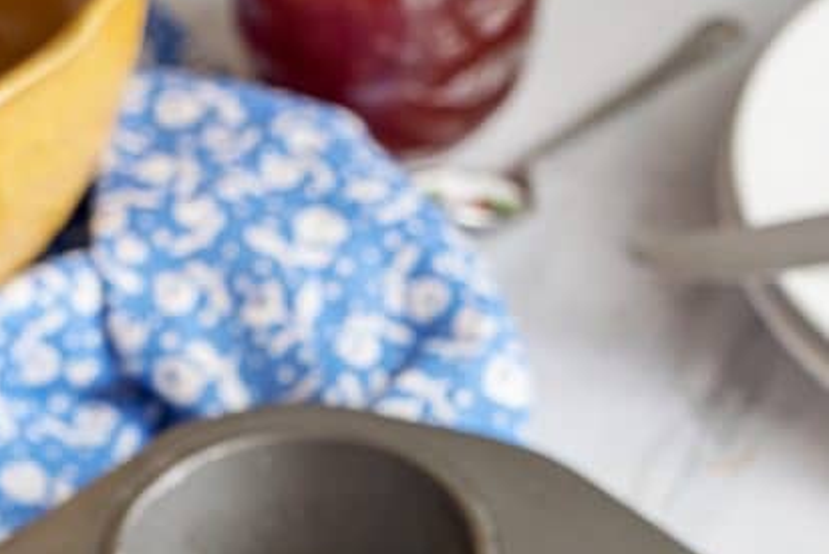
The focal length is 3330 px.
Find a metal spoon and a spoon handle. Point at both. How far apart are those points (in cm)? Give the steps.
Metal spoon: pixel (514, 184), depth ≈ 81.5 cm
Spoon handle: pixel (646, 83), depth ≈ 83.8 cm
Difference in the image plane ≈ 4.5 cm
Depth difference = 83.8 - 81.5 = 2.3 cm
Total distance = √(difference in the image plane² + depth difference²) = √(4.5² + 2.3²) = 5.1 cm
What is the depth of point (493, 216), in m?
0.805
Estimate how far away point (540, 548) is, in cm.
66.0
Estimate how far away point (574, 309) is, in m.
0.789
